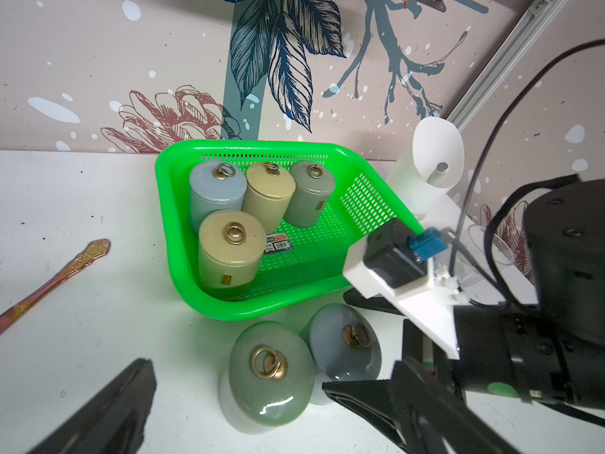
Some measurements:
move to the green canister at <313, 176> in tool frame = right by 0.06 metres; down by 0.04 metres; forward by 0.34 metres
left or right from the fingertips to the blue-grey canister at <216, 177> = left
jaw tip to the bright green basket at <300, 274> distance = 0.31 metres
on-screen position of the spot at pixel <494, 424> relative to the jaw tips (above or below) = below
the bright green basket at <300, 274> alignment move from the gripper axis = right by 0.04 metres; down by 0.16 metres
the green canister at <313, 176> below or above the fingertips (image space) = above
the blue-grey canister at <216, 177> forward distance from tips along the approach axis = 0.27 metres
